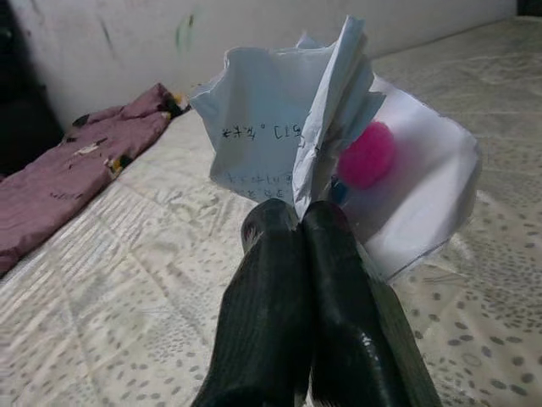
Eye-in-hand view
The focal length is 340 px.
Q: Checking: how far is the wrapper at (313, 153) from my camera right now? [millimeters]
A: It's 102 millimeters away.
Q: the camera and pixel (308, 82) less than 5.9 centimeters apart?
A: no
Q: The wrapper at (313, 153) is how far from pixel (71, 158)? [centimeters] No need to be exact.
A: They're about 115 centimeters apart.
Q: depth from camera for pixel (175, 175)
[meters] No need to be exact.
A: 0.74 meters or so.
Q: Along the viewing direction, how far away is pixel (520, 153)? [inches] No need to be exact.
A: Estimated at 17 inches.
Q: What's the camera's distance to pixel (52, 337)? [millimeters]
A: Pixel (52, 337) sits about 390 millimeters away.
